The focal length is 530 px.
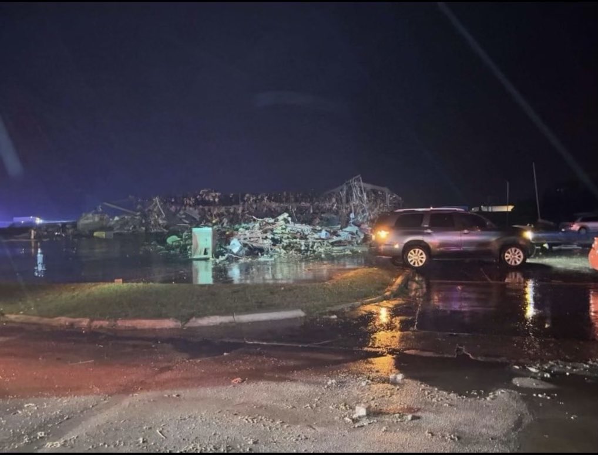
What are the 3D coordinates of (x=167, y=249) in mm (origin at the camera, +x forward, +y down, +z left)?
(25859, 1080, 6383)

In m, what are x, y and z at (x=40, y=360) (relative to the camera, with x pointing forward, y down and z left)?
(7.66, 1.90, 3.70)

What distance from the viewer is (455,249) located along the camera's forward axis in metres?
16.9

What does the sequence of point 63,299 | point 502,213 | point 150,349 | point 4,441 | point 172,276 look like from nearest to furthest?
point 4,441 < point 150,349 < point 63,299 < point 172,276 < point 502,213

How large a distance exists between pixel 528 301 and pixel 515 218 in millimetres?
36769

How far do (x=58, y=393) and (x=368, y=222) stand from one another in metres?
25.6

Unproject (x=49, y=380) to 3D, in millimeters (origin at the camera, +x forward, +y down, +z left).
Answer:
(6668, 1914, 3112)

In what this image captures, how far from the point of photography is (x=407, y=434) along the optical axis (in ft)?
15.7

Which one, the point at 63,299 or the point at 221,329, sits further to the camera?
the point at 63,299

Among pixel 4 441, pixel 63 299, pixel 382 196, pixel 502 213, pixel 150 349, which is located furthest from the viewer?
pixel 502 213

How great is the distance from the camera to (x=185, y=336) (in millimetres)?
9078

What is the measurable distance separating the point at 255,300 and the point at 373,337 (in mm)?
3437

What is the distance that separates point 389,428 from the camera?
4914 mm

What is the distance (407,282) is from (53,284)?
9370mm

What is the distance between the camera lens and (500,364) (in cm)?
704

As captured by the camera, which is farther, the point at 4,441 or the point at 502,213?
the point at 502,213

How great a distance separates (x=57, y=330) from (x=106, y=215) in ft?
116

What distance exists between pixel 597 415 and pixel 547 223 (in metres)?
34.3

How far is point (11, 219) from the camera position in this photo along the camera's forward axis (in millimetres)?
62219

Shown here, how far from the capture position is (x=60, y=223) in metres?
47.0

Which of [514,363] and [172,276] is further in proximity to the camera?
[172,276]

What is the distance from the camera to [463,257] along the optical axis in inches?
669

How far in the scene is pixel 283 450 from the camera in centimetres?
451
